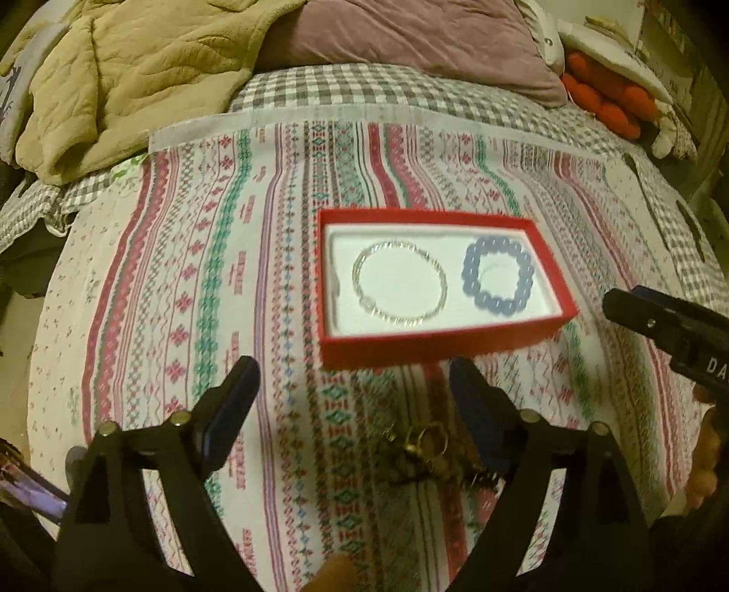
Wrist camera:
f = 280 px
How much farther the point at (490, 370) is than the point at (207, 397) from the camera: 103 mm.
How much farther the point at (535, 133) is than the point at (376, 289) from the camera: 183 mm.
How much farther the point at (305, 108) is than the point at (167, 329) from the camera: 113 mm.
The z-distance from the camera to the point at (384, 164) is 315 mm.
